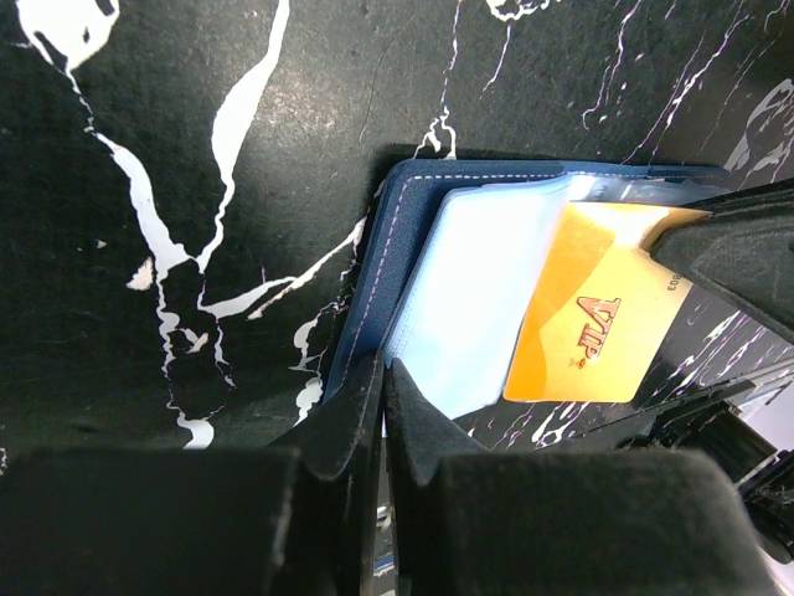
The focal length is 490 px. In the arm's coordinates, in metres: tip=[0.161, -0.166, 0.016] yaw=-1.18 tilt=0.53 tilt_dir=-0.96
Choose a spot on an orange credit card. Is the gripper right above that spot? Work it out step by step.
Orange credit card: pixel (604, 303)
Where the gripper would land: (376, 354)
Gap right in the picture: about 0.079 m
Gap up in the picture: about 0.002 m
Picture right, in the arm's axes = (cos(yaw), sin(yaw)) = (cos(-1.18), sin(-1.18)) = (0.381, -0.925)
Picture up, in the arm's axes = (-sin(yaw), cos(yaw)) = (0.925, 0.381)
Move = gap right * picture right + gap up * picture up = 0.079 * (0.381, -0.925) + 0.002 * (0.925, 0.381) = (0.032, -0.072) m
Goal = tip + move = (0.161, -0.166) + (0.032, -0.072) = (0.193, -0.238) m
Length of the move = sqrt(0.032^2 + (-0.072)^2) = 0.079 m
Lined up (within 0.02 m)? 0.079 >= 0.02, so no
